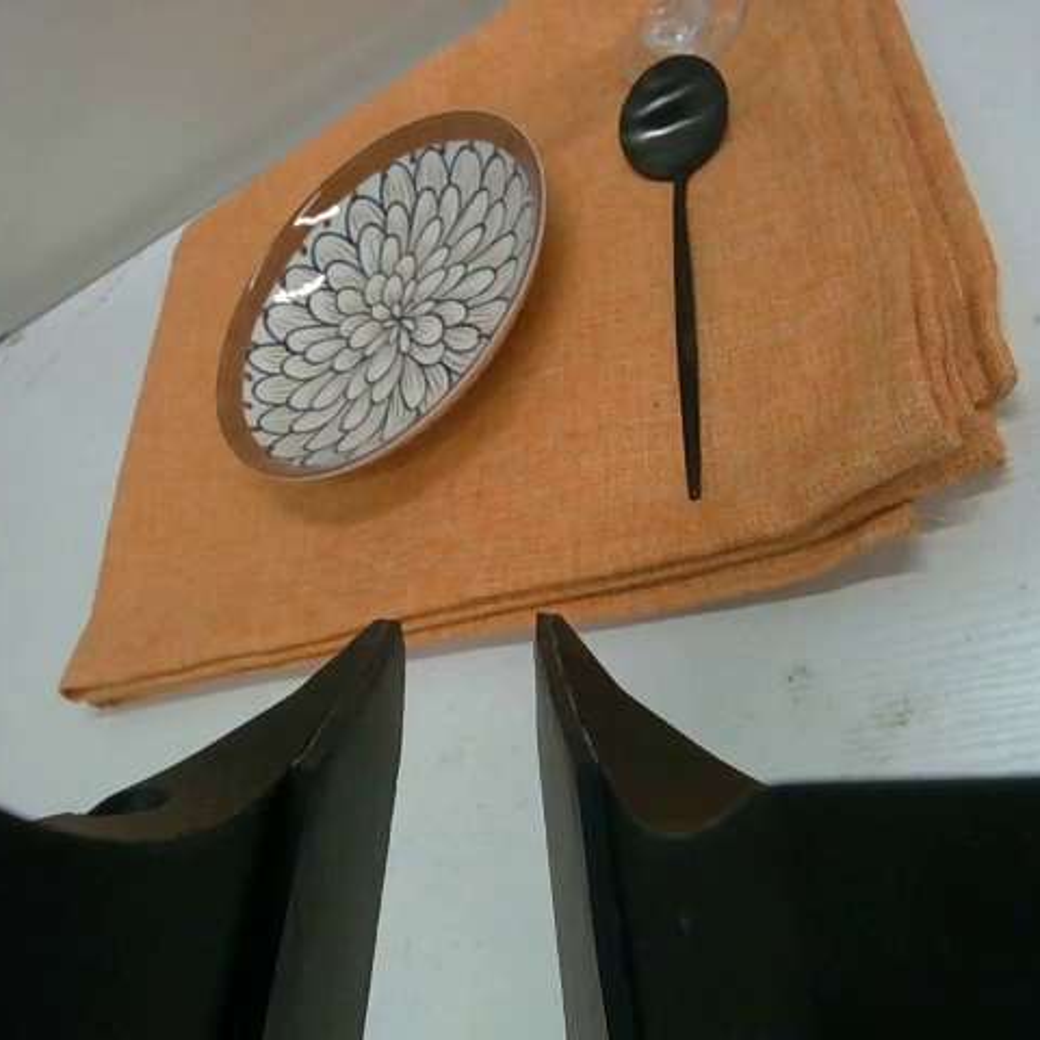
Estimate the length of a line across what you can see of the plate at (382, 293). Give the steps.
Real size ≈ 20.0 cm
Edges: (258, 469), (513, 124)
Size in the image = √((513 − 258)² + (469 − 124)²) = 429 px
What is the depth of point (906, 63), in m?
0.320
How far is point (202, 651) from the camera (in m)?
0.407
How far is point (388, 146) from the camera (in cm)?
45.1
